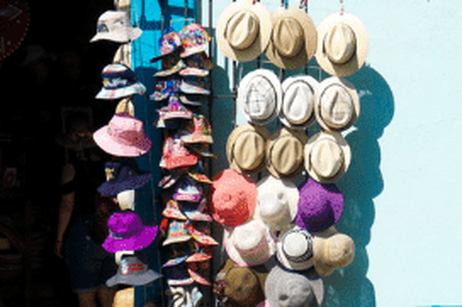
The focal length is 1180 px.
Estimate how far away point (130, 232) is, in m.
6.969
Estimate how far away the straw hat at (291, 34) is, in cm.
691.4
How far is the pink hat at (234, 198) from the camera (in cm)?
692.6
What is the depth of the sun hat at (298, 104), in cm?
691.4
